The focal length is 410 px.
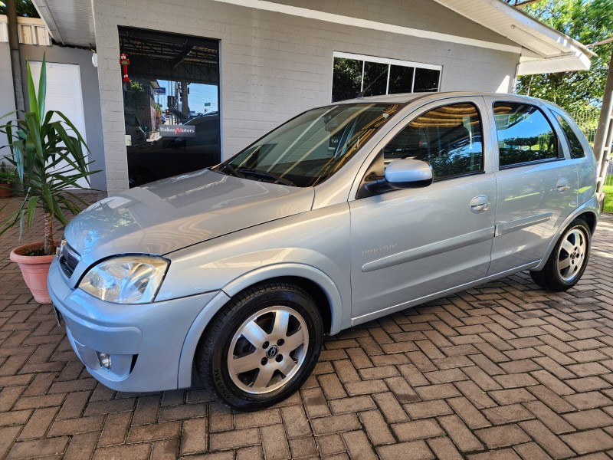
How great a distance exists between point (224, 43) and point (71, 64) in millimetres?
5128

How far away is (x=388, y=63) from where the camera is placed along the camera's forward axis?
24.3 feet

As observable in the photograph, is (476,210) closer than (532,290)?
Yes

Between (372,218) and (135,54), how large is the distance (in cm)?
473

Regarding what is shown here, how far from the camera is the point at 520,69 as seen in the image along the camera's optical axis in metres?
10.4

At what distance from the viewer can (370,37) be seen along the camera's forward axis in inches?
278

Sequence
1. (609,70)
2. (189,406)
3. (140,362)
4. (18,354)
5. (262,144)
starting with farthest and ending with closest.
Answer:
(609,70) → (262,144) → (18,354) → (189,406) → (140,362)

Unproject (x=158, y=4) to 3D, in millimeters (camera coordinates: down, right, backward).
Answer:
(-2988, -1960, -5402)

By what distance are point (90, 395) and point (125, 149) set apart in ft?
13.3

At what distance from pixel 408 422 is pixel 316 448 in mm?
534

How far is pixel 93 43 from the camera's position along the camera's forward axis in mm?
8664

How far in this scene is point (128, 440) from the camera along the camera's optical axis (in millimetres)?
2029

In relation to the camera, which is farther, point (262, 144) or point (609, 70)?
point (609, 70)

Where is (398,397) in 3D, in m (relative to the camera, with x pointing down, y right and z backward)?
(0.98, 0.54, -2.38)

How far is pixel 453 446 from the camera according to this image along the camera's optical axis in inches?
80.3

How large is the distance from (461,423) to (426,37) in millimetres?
7245

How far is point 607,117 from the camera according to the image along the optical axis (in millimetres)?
7727

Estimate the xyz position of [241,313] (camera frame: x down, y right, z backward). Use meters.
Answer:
(0.42, -0.33, -2.06)

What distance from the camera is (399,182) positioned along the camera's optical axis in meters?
2.38

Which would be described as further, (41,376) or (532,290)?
(532,290)

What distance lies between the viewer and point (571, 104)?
20.7m

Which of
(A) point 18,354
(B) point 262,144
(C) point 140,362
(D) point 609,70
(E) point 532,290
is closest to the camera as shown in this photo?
(C) point 140,362

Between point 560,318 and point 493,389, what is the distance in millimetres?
1428
